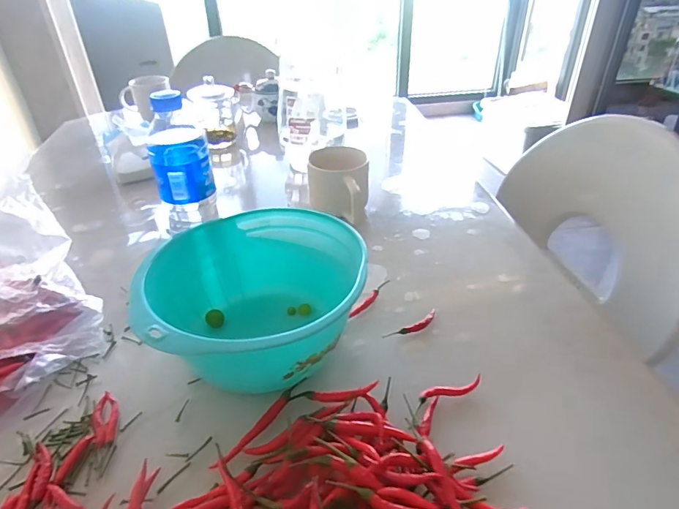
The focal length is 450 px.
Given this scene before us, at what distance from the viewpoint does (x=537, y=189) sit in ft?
2.810

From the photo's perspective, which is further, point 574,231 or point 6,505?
point 574,231

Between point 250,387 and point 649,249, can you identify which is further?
point 649,249

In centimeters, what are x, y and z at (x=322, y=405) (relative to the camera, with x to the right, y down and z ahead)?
(-1.6, 13.7, 41.0)

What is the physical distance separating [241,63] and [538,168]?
834 mm

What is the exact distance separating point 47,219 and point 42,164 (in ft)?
0.933

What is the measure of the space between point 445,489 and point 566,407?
0.158 meters

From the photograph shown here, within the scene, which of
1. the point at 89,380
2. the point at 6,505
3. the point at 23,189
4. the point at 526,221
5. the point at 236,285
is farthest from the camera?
the point at 526,221

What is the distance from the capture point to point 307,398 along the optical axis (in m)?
0.417

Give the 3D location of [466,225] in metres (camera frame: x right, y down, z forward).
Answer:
(0.188, -0.043, 0.668)

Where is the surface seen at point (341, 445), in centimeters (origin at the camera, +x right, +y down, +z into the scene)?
(0.1, 14.9, 35.2)

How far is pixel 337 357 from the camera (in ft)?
1.540

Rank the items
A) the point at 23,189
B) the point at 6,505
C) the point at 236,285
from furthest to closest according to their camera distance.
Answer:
the point at 23,189, the point at 236,285, the point at 6,505

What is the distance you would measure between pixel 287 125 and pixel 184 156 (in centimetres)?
34.3

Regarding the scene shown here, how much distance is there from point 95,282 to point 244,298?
214 mm

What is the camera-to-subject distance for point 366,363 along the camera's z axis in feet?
1.519

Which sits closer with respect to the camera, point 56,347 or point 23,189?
point 56,347

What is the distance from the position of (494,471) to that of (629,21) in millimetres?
2091

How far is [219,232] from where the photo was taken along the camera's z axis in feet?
1.661

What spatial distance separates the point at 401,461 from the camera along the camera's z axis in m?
0.336

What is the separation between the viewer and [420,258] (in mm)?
604

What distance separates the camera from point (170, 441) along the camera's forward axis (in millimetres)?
387

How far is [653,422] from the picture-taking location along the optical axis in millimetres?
395
